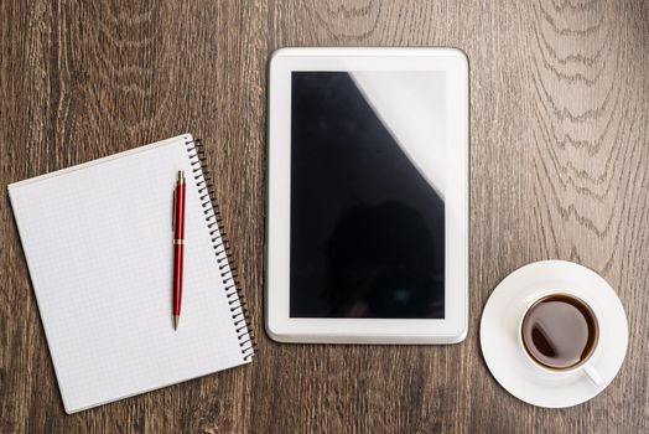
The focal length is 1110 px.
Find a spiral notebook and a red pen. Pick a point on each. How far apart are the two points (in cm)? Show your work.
Spiral notebook: at (130, 273), depth: about 96.9 cm
Red pen: at (178, 246), depth: about 96.4 cm
Difference in the image plane: about 4.9 cm
Depth difference = 96.9 - 96.4 = 0.5 cm
Total distance = sqrt(difference in the image plane^2 + depth difference^2) = sqrt(4.9^2 + 0.5^2) = 4.9 cm
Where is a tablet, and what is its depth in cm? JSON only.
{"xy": [368, 195], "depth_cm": 96.5}
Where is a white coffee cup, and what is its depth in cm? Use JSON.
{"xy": [576, 366], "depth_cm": 92.8}
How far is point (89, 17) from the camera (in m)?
0.986
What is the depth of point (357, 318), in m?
0.965
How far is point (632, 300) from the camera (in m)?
0.964
